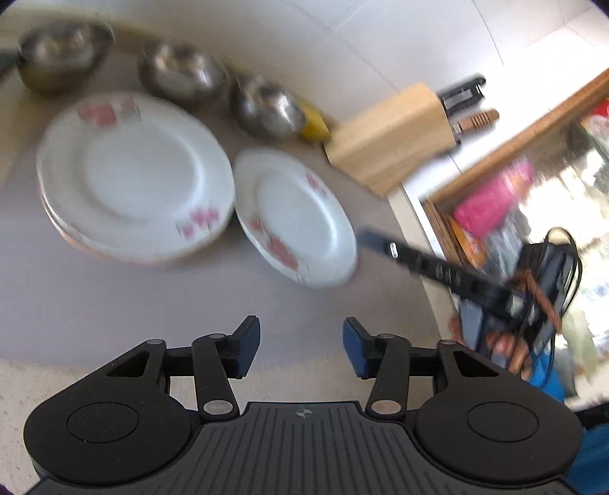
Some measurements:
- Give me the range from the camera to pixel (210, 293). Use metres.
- 0.208 m, roughly.
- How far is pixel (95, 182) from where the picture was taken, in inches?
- About 6.7 in.
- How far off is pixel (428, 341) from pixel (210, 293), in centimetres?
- 35.3 cm or so.
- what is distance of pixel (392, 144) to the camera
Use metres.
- Estimated at 0.431 m.
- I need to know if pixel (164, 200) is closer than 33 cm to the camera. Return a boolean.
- true
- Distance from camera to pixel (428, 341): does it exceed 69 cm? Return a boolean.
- false
